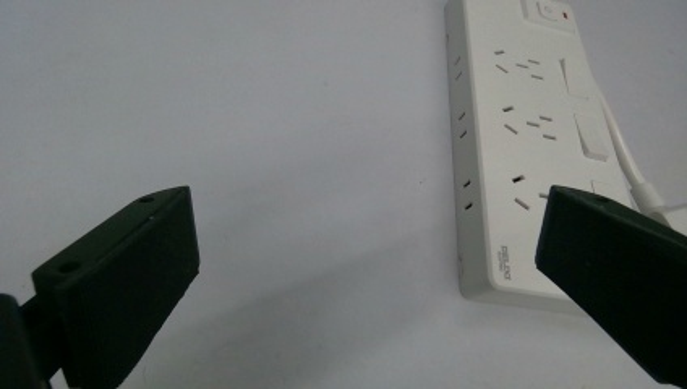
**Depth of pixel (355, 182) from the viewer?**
~18.3 cm

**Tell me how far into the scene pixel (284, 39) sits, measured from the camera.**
~21.5 cm

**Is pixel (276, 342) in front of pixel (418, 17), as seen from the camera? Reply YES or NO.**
YES

